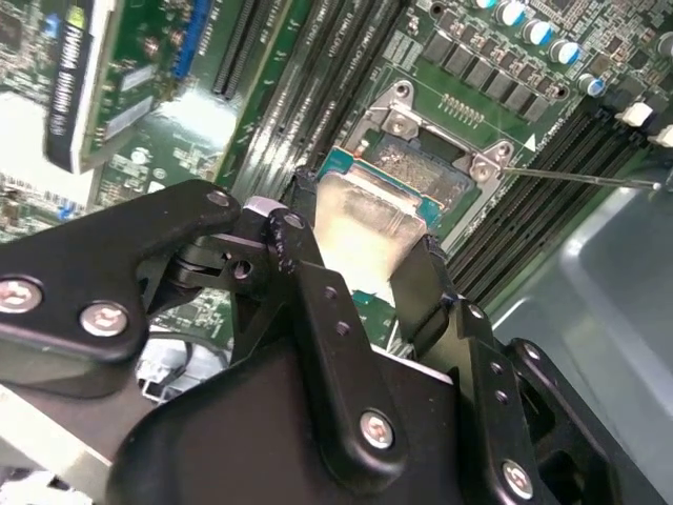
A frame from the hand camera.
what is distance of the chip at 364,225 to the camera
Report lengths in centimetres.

14.5 centimetres.

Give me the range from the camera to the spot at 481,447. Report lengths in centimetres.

7.0 centimetres.

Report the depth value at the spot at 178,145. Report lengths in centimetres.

19.3 centimetres.

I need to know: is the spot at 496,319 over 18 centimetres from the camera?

Yes.

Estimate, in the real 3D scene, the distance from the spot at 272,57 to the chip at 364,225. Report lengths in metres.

0.069 metres.

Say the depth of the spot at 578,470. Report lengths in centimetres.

8.7 centimetres.

